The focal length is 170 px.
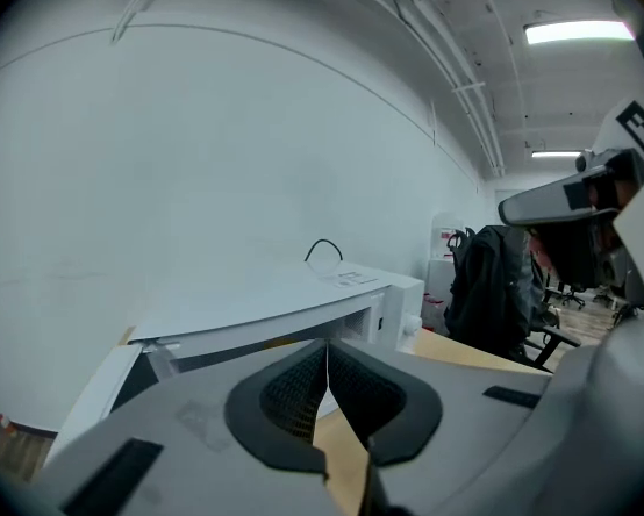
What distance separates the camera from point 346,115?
842 millimetres

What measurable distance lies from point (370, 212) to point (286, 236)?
1.859 feet

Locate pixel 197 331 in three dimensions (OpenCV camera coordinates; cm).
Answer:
(-11.9, 7.2, 14.1)

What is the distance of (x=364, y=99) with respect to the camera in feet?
2.916

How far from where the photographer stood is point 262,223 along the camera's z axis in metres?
0.703

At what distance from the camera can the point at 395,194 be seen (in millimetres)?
1175

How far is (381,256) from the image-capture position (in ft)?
3.867

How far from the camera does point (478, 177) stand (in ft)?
8.938

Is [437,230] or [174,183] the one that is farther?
[437,230]

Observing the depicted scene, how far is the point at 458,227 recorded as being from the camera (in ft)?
4.626

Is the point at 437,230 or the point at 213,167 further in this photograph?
the point at 437,230

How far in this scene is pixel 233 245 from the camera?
0.650 m

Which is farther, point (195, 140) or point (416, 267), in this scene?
point (416, 267)

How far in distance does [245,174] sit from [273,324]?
0.648 meters

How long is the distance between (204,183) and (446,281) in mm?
1883

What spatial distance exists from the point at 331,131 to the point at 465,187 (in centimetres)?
263.8

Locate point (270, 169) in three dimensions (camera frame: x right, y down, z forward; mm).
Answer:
(-219, -376, 677)

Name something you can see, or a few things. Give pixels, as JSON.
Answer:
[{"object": "microwave", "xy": [297, 306]}]
